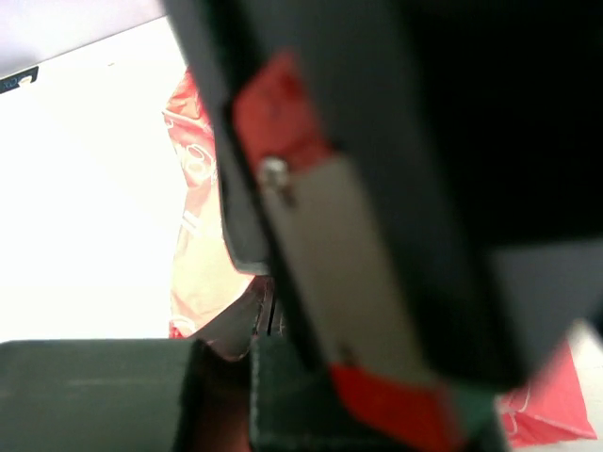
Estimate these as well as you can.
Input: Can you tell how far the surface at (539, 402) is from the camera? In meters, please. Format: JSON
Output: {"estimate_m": 0.278}
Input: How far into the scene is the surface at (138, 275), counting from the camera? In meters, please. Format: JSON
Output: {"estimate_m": 0.421}
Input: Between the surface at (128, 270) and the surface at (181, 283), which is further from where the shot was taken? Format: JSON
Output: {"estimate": "surface at (128, 270)"}
